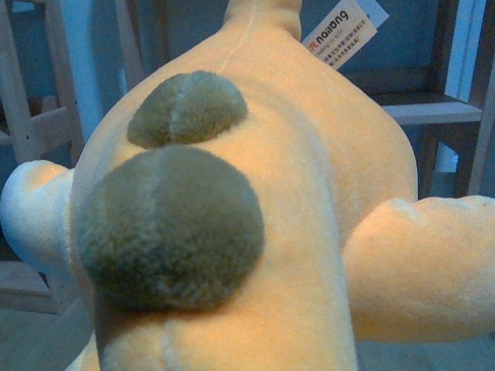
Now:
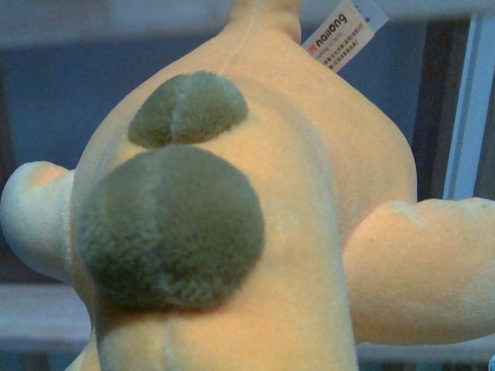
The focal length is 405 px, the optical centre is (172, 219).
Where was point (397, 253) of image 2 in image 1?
moved
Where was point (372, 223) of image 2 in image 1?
moved
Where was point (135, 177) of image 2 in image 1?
moved
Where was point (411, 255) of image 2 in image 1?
moved
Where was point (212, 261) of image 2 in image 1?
moved
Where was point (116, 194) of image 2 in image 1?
moved
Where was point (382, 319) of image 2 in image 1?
moved
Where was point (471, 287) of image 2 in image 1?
moved
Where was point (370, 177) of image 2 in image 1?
moved
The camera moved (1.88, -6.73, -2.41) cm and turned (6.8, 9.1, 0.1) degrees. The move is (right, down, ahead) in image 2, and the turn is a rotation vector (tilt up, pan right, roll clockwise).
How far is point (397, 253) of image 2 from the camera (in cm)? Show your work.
In image 1: it moved, so can't triangulate
Depth by eye ≈ 11.0 cm
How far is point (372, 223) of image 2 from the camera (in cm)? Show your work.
In image 1: it moved, so can't triangulate
Depth by eye ≈ 11.4 cm
